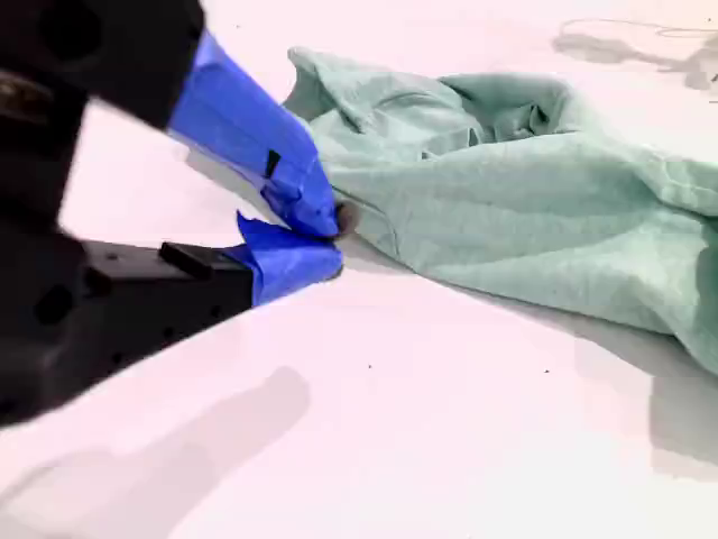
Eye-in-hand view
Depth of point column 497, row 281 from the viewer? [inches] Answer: 6.4
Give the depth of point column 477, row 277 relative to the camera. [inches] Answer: 6.5
